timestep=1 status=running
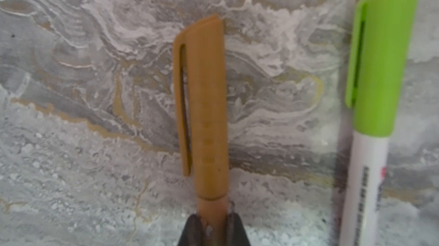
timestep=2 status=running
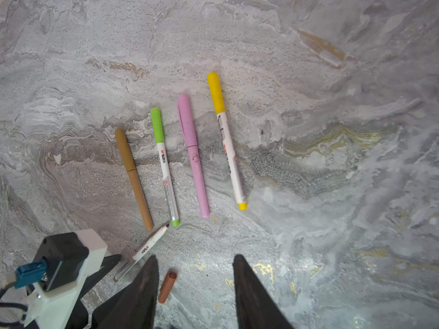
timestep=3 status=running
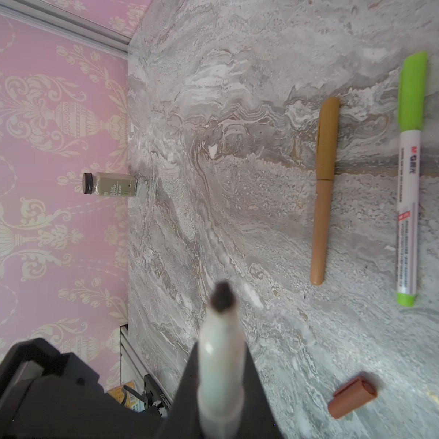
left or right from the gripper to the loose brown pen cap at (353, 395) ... right
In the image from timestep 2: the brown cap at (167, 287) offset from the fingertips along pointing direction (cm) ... 8.3
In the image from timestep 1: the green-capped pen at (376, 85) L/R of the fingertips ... right
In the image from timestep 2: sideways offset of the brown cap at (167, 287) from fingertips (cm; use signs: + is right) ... -3.4
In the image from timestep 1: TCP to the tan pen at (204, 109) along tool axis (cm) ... 0.9
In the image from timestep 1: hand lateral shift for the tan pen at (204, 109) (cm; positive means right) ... -0.2
